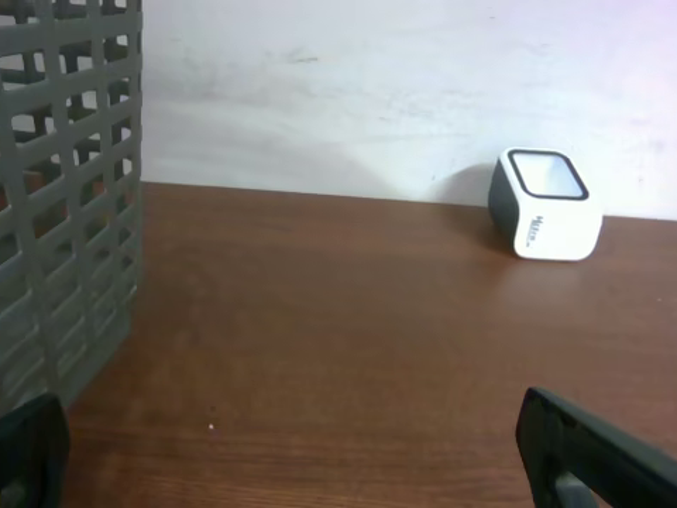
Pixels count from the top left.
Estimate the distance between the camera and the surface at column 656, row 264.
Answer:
That's 0.537 meters.
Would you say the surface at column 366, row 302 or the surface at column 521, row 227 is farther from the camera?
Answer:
The surface at column 521, row 227 is farther.
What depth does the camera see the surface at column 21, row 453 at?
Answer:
I'd estimate 0.076 meters.
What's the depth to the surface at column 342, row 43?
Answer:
About 0.543 meters from the camera.
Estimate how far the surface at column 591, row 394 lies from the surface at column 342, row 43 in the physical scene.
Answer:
Close to 0.441 meters.
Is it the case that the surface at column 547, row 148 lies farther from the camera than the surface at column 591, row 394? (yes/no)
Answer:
Yes.
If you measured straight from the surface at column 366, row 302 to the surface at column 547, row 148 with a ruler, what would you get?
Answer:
Around 0.350 meters.
